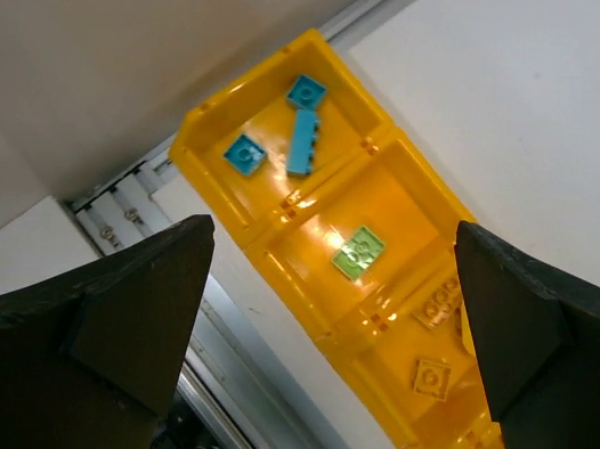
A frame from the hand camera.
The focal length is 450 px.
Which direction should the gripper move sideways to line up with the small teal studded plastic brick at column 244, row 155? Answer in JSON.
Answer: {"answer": "left"}
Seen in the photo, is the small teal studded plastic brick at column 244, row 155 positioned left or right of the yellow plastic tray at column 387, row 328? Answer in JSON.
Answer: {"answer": "left"}
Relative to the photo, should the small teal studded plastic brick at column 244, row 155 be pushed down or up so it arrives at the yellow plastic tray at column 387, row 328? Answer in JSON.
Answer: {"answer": "down"}
